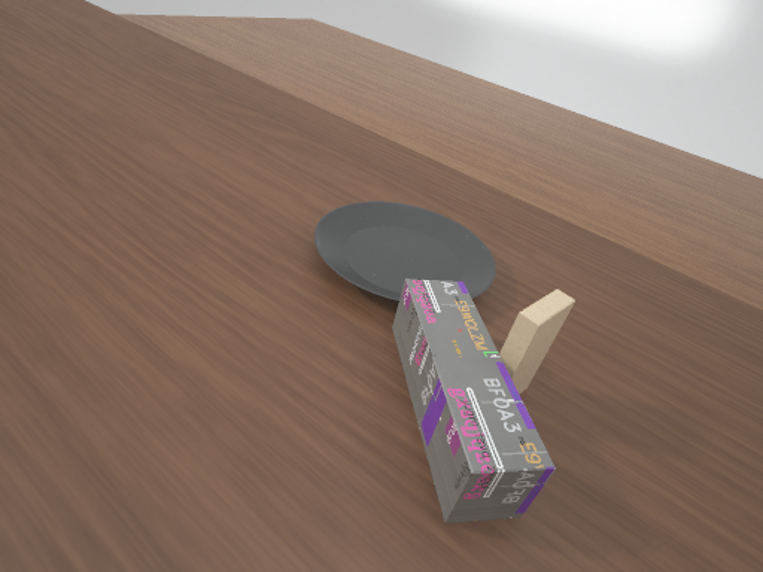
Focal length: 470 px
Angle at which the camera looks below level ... 36 degrees
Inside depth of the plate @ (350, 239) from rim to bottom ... 0.013 metres
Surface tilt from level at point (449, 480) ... 90 degrees
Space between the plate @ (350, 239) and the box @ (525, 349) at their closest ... 0.068 metres
